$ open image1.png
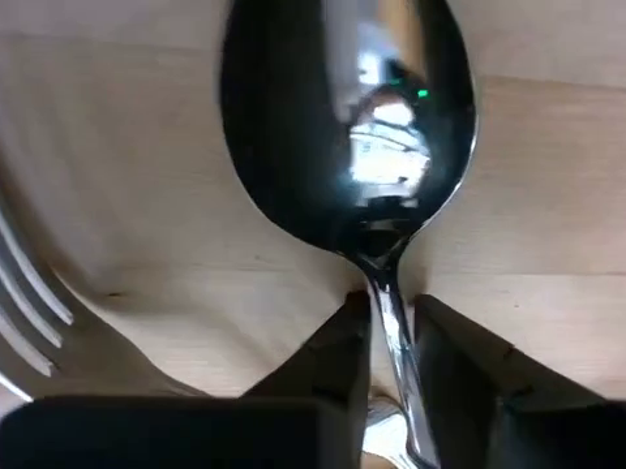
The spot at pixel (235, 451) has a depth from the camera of 3.7 centimeters.
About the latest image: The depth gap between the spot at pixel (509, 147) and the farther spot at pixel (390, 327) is 2.1 centimeters.
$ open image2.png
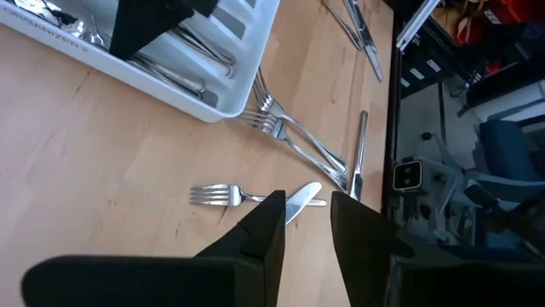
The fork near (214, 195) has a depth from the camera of 27.2 centimeters.
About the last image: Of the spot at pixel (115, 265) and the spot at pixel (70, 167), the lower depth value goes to the spot at pixel (115, 265).
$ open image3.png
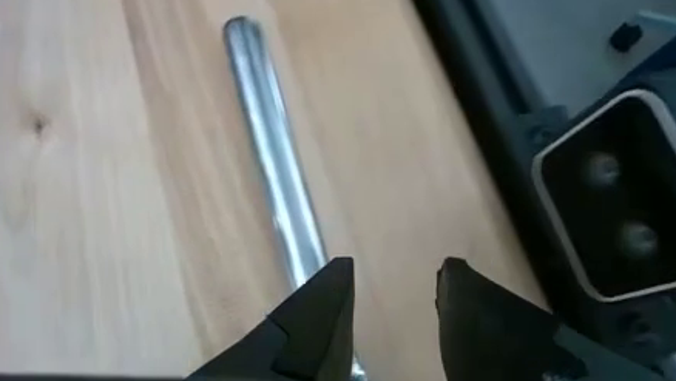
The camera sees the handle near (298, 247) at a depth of 14.1 centimeters.
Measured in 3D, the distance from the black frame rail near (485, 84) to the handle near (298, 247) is 8.3 centimeters.
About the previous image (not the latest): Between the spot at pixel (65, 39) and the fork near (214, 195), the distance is 17.6 centimeters.
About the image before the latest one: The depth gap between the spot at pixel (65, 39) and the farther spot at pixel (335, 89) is 21.7 centimeters.
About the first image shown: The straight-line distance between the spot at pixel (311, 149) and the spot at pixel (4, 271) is 6.7 centimeters.
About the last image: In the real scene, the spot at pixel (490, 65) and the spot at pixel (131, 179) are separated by 12.0 centimeters, point to point.
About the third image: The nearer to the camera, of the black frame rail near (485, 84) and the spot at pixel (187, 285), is the spot at pixel (187, 285).
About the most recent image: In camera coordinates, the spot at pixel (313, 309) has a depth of 7.9 centimeters.
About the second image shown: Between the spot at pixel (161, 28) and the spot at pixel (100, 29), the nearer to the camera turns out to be the spot at pixel (161, 28).
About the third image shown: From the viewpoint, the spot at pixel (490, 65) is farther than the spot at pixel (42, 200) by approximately 3.5 centimeters.
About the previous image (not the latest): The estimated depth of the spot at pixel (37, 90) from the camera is 22.3 centimeters.
